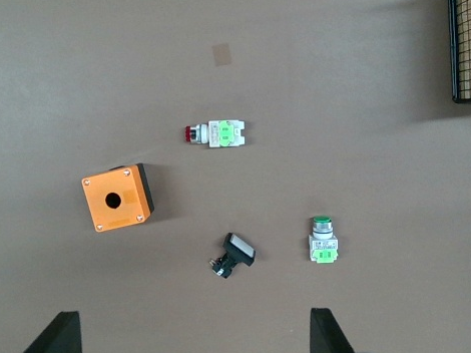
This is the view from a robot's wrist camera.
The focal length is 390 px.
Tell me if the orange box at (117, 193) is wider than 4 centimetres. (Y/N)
Y
